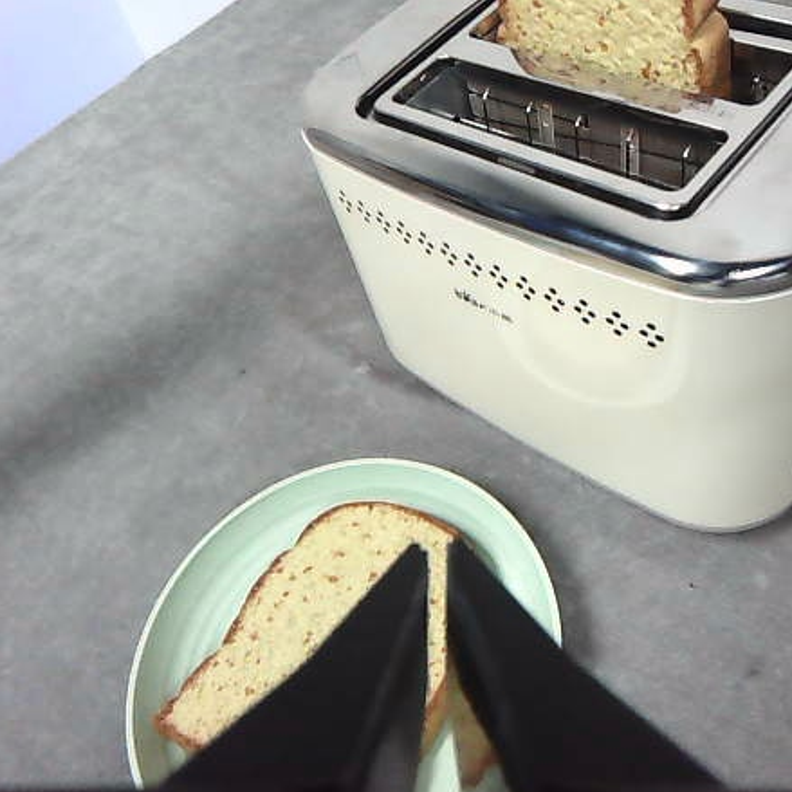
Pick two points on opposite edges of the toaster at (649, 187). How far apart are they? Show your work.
Real size ≈ 22.3 cm
Endpoints: (515, 435), (752, 0)
Size in the image = sqrt((752 - 515)^2 + (435 - 0)^2) = 495 px
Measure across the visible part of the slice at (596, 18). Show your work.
Real size ≈ 9.4 cm
Endpoints: (500, 18), (722, 18)
Size in the image = 722 - 500 = 222 px
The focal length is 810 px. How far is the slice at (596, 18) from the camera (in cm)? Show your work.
Depth = focal length * real size / size in the image = 810 * 9.4 / 222 = 34.3 cm
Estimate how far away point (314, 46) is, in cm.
79.4
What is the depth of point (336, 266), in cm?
57.7
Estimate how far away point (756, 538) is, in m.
0.386
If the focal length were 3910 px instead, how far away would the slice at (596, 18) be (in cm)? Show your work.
Depth = focal length * real size / size in the image = 3910 * 9.4 / 222 = 165.6 cm
